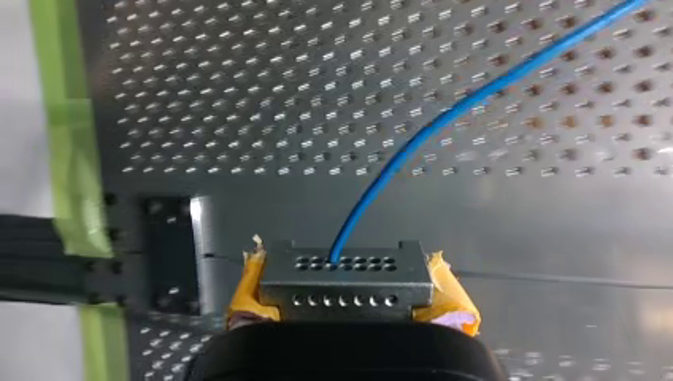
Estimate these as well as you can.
Operator: Distance of pixel (540, 191) relative to pixel (305, 51) (inches)? Reply in plain English.
Robot: Measured in 3D, the distance from pixel (305, 51) to pixel (540, 191) is 7.2 inches.
Operator: Distance of pixel (543, 42) relative to pixel (507, 32) (inches)? Reply in plain English.
Robot: Measured in 3D, the distance from pixel (507, 32) to pixel (543, 42) is 0.9 inches.
Operator: Distance of pixel (116, 281) relative to pixel (221, 51) (inches)? Reply in plain English.
Robot: Measured in 3D, the distance from pixel (221, 51) to pixel (116, 281) is 8.5 inches.
Operator: what is distance of pixel (543, 42) to the camera
(in inches) Reply in plain English.
Robot: From the lens, pixel (543, 42) is about 11.4 inches away.
Operator: Please verify whether the lens is less than 6.3 inches from pixel (175, 150).
Robot: No.
Operator: Out of pixel (540, 191) and pixel (221, 51), which one is the farther away? Reply in plain English.
Robot: Of pixel (540, 191) and pixel (221, 51), the more remote from the camera is pixel (221, 51).
Operator: the camera and pixel (305, 51) less than 10 inches apart?
Robot: No.
Operator: Let me know the depth of pixel (507, 32). (in inches) Reply in plain English.
Robot: The distance from the camera to pixel (507, 32) is 11.7 inches.
